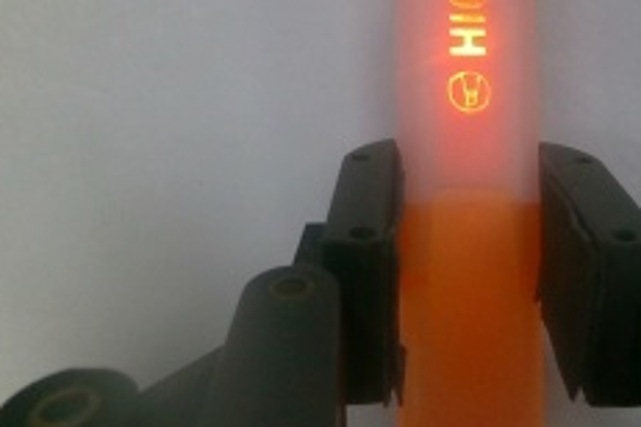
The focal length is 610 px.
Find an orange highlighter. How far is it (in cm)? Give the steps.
Pixel: (473, 392)
Opposite edges: (398, 138), (536, 138)
Size in the image = 536 − 398 = 138 px
Physical size ≈ 1.9 cm
Depth = focal length × physical size / size in the image = 610 × 1.9 / 138 = 8.4 cm
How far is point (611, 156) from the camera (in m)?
0.123
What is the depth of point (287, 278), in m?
0.069
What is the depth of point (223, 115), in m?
0.127
